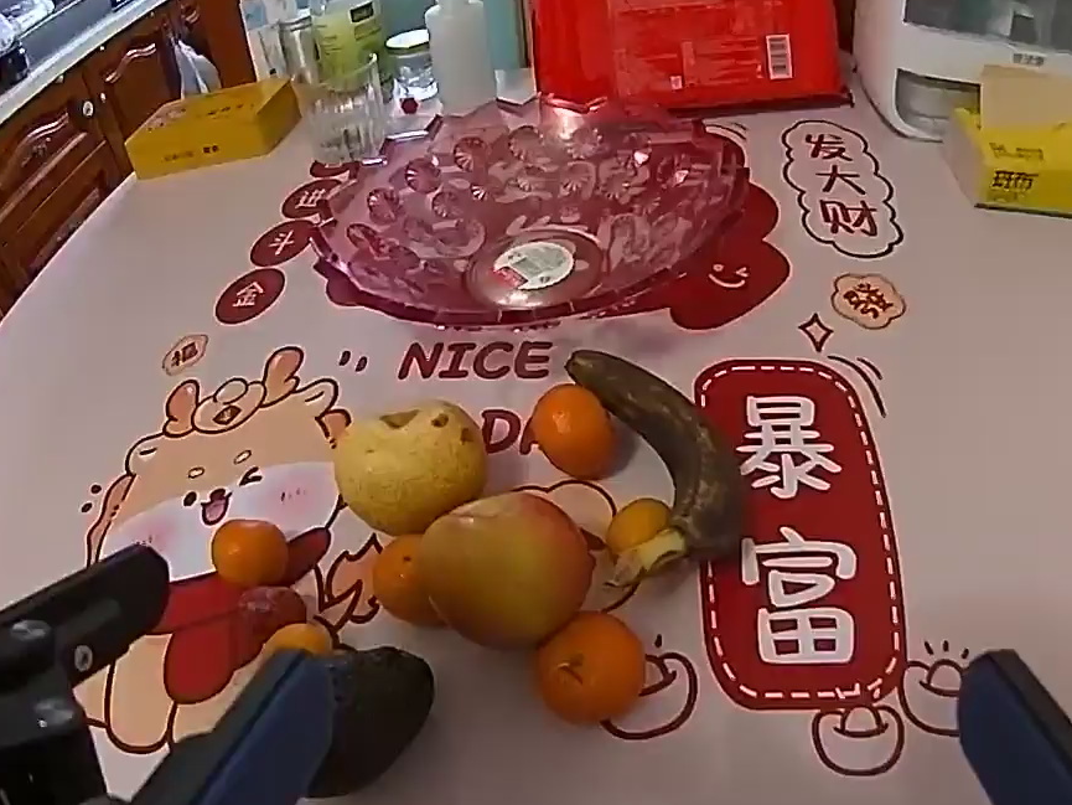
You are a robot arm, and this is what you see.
If x-coordinates increased from the right edge toward the left edge, would the apple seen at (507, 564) have a higher x-coordinate than the banana? yes
If the apple were moved slightly leftward in the frame, would it get farther from the banana in the image? yes
